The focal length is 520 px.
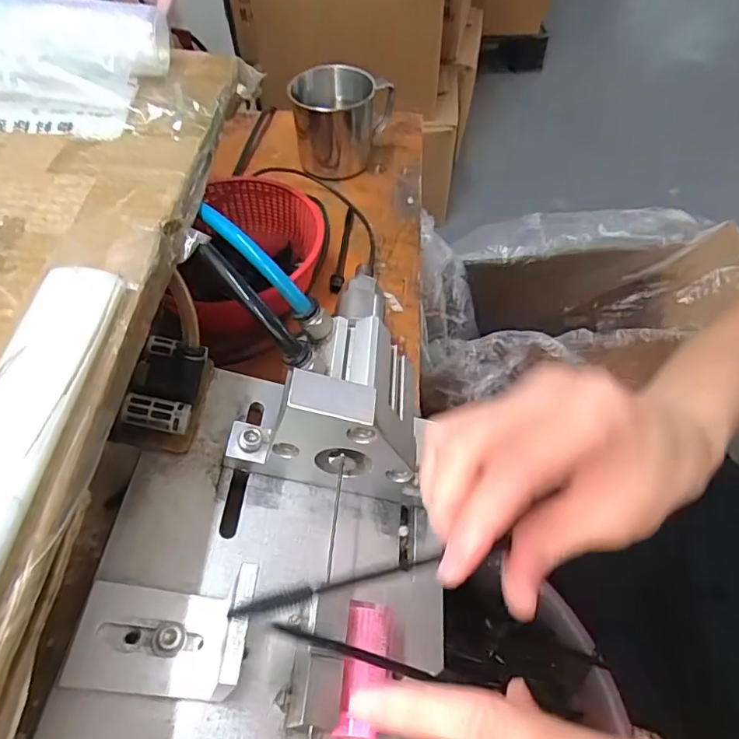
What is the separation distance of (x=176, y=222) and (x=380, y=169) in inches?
12.17

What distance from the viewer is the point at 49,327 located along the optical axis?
0.566ft

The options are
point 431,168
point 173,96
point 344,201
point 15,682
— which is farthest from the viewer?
point 431,168

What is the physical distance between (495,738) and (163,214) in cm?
22.7

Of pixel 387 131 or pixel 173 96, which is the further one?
pixel 387 131

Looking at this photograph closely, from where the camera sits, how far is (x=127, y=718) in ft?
0.610

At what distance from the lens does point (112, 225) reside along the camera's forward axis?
0.220 metres

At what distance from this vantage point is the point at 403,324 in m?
0.380

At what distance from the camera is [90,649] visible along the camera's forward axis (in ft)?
0.626

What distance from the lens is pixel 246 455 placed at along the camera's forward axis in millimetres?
252

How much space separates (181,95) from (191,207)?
0.271 feet

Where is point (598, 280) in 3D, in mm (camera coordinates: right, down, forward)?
(385, -149, 895)

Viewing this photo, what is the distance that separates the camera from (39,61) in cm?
26.4

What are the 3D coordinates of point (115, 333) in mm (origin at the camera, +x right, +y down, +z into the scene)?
(-91, -13, 186)

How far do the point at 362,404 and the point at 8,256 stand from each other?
0.154 metres

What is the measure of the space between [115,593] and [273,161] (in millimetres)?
419

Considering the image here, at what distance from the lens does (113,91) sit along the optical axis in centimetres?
26.9

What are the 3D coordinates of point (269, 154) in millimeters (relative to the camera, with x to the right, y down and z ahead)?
(-96, -205, 506)

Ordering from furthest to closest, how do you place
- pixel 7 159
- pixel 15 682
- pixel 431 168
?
pixel 431 168 → pixel 7 159 → pixel 15 682

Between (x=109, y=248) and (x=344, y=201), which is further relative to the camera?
(x=344, y=201)

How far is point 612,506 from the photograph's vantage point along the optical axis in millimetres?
186

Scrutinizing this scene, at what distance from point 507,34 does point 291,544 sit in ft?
7.584

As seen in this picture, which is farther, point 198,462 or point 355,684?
point 198,462
